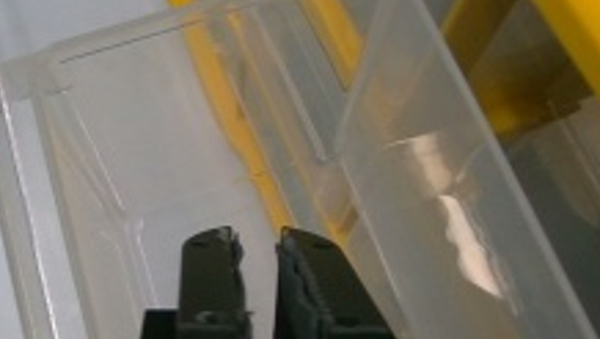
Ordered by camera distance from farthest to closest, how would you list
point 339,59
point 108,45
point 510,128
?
1. point 510,128
2. point 339,59
3. point 108,45

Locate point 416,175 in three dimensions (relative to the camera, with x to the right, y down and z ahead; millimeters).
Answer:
(25, 2, 137)

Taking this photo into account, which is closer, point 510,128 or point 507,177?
point 507,177

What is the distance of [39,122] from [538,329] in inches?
3.66

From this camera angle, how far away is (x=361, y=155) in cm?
16.6

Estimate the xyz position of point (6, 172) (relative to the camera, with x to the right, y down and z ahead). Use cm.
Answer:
(-4.8, 0.0, 9.2)

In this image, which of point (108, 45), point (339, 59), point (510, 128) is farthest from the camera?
point (510, 128)

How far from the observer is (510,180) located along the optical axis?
0.345 ft

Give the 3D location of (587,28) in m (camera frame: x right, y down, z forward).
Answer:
(0.040, -0.020, 0.097)

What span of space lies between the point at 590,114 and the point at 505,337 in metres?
0.103

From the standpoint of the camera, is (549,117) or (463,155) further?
(549,117)

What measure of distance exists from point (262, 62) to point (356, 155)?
0.048 m

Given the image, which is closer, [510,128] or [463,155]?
[463,155]

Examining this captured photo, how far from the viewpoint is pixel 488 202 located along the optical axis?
113 mm

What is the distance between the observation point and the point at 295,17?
0.121m

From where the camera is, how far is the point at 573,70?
0.192 m

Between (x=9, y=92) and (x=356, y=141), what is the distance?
93 millimetres

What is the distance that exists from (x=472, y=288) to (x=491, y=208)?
0.024 metres

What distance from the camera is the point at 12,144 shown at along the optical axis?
9.4 centimetres

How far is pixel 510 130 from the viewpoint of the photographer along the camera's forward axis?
0.650 ft

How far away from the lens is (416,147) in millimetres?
133

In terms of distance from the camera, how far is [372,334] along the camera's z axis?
7.4cm

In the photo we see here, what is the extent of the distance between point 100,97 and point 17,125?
0.022 metres
